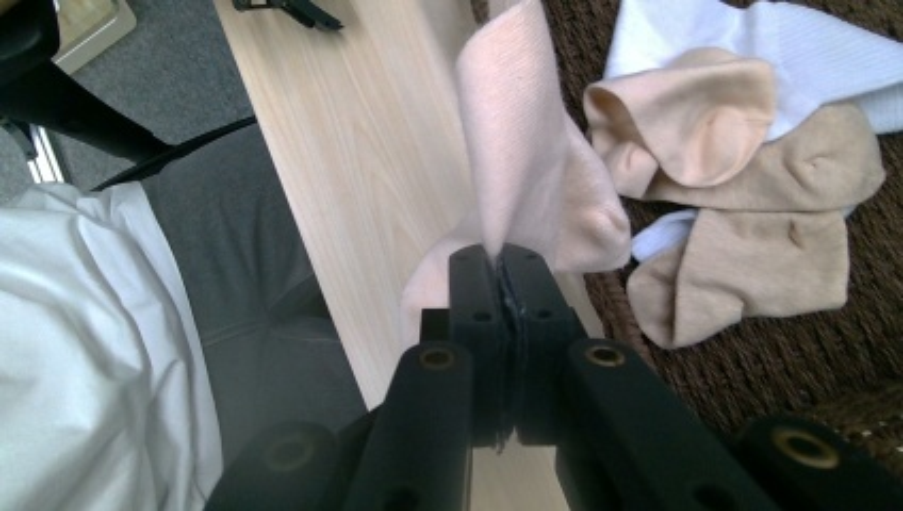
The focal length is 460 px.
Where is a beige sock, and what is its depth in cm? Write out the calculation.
Pixel: (682, 116)
Endpoints: (669, 67), (710, 186)
Apparent size = sqrt((710 - 669)**2 + (186 - 67)**2) = 126 px
True size ~ 7.2 cm
Depth = focal length * true size / apparent size = 460 * 7.2 / 126 = 26.3 cm
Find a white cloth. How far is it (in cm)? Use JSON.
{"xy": [111, 429], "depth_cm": 37.8}
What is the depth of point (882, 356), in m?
0.27
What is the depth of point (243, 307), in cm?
45.8
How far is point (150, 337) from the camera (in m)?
0.41
